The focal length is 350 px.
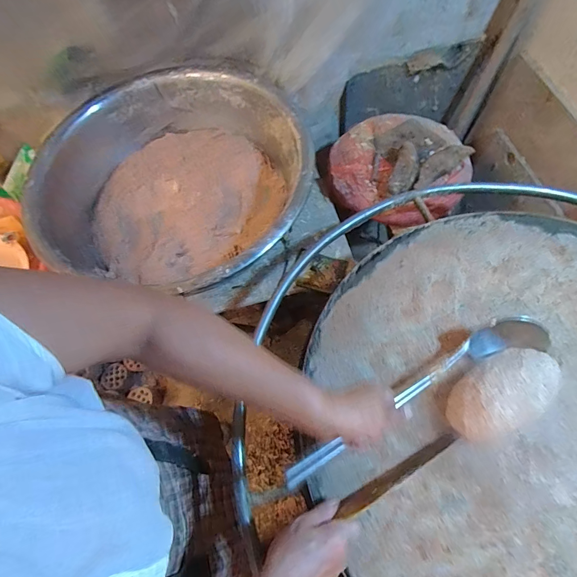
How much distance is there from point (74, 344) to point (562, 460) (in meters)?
0.563

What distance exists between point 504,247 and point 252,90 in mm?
666

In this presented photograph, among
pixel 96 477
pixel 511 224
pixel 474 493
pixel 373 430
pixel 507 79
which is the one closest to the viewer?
pixel 96 477

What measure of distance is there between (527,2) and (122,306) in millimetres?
1142

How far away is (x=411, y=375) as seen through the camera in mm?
496

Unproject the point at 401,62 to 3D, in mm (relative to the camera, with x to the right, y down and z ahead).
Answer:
(300, -599, 939)

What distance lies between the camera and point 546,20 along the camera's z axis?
85.4 cm

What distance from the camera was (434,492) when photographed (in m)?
0.436

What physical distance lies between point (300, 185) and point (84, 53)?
592 mm

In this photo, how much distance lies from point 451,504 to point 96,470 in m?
0.400

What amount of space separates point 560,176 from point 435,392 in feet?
2.596

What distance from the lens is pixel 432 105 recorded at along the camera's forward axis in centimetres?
108.3

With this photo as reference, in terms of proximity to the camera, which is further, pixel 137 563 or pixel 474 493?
pixel 474 493

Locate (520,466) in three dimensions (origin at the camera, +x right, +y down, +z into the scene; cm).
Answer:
(28.7, 22.0, 43.8)

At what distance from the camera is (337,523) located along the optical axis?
0.387m

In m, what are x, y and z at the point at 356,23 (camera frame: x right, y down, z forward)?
(0.138, -0.543, 0.727)

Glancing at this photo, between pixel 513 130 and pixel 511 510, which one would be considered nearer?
pixel 511 510

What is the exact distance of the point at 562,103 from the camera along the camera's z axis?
88.1cm

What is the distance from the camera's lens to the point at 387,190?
30.63 inches

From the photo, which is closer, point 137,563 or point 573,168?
point 137,563

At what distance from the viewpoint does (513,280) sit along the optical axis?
1.787ft

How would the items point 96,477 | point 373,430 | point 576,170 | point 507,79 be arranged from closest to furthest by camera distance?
point 96,477
point 373,430
point 576,170
point 507,79

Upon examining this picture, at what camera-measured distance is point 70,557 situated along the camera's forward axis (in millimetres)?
223
